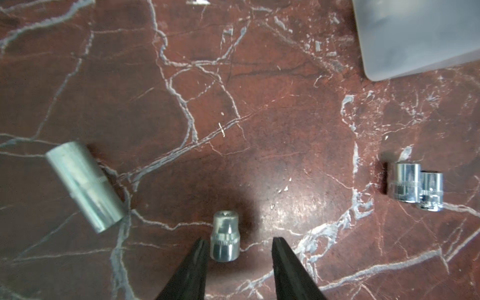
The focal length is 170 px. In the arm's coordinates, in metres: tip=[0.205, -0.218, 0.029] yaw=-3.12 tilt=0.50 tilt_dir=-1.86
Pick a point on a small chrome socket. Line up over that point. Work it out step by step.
Small chrome socket: pixel (224, 236)
Spot straight below the gripper: (238, 239)
Gap right in the image ≈ -0.008 m
Gap up in the image ≈ 0.002 m
Image right, in the arm's axes = (cos(yaw), sin(yaw)) = (cos(-3.12), sin(-3.12)) = (-1.000, -0.022)
Image up, in the arm's axes = (-sin(yaw), cos(yaw)) = (0.022, -1.000)
Move = gap right × image right + gap up × image up = -0.008 × (-1.000, -0.022) + 0.002 × (0.022, -1.000) = (0.008, -0.002) m
New position = tip + move = (0.205, -0.218) + (0.008, -0.002) = (0.213, -0.220) m
Distance to move = √(0.008² + (-0.002)²) = 0.008 m
Lined up before moving (within 0.02 m)? 0.008 < 0.02, so yes
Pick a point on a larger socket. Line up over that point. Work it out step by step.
Larger socket: pixel (84, 185)
Spot straight below the gripper: (238, 239)
Gap right in the image ≈ -0.082 m
Gap up in the image ≈ 0.033 m
Image right, in the arm's axes = (cos(yaw), sin(yaw)) = (cos(-3.12), sin(-3.12)) = (-1.000, -0.022)
Image up, in the arm's axes = (-sin(yaw), cos(yaw)) = (0.022, -1.000)
Move = gap right × image right + gap up × image up = -0.082 × (-1.000, -0.022) + 0.033 × (0.022, -1.000) = (0.083, -0.031) m
New position = tip + move = (0.205, -0.218) + (0.083, -0.031) = (0.288, -0.249) m
Distance to move = √(0.083² + (-0.031)²) = 0.089 m
Lined up before moving (within 0.02 m)? 0.089 ≥ 0.02, so no
